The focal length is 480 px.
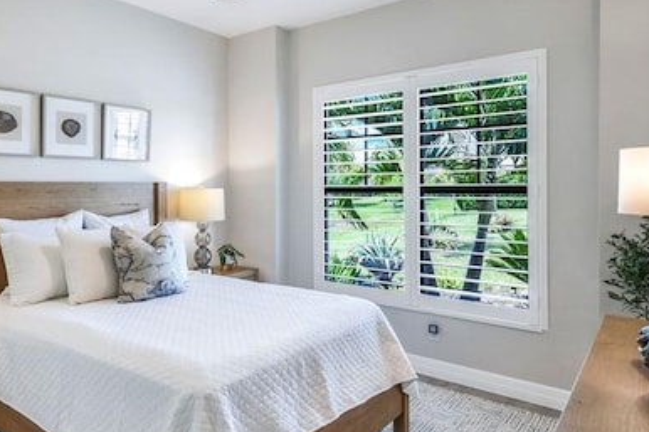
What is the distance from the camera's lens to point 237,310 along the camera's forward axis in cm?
240

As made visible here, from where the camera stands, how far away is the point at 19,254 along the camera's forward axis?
2.47 m

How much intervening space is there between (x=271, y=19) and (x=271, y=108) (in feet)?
2.44

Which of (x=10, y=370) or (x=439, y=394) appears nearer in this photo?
(x=10, y=370)

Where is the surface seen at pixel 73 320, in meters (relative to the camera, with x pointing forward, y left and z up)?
(2.12, 1.18, -0.49)

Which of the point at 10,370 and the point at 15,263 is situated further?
the point at 15,263

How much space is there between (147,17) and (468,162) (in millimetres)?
2690

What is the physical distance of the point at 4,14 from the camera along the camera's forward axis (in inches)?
107

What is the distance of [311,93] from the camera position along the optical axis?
4.13 metres

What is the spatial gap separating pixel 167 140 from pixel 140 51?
740 millimetres

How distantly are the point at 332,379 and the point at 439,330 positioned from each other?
5.68 ft

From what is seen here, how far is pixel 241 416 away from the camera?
1631 mm

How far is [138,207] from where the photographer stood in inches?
140

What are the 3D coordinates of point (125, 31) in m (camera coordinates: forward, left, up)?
(3.45, 1.54, 1.43)

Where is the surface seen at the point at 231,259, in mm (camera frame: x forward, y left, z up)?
(4219, 852, -385)

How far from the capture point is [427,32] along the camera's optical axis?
3.58 metres

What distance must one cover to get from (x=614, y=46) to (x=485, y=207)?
1.17 metres

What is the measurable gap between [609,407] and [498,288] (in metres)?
2.13

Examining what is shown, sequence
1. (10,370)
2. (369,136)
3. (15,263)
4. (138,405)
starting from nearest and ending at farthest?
(138,405) < (10,370) < (15,263) < (369,136)

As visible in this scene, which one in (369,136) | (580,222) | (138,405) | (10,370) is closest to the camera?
(138,405)

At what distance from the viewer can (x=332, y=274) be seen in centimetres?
410

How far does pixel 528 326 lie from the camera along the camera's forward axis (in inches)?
131

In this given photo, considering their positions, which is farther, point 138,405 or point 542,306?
point 542,306
